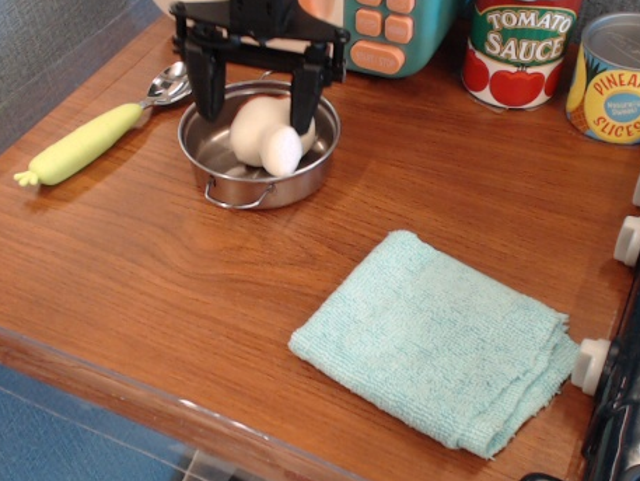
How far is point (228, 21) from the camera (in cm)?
47.4
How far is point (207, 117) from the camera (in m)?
0.513
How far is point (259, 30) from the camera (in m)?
0.469
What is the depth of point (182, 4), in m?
0.484
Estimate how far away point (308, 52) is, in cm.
47.8
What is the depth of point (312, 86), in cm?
48.2
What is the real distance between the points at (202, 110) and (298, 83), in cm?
6.6
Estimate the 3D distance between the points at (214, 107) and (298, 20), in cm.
7.7
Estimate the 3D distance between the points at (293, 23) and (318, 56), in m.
0.023
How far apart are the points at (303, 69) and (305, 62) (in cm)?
0.4
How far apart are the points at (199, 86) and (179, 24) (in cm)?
3.6
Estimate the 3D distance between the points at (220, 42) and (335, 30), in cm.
6.8
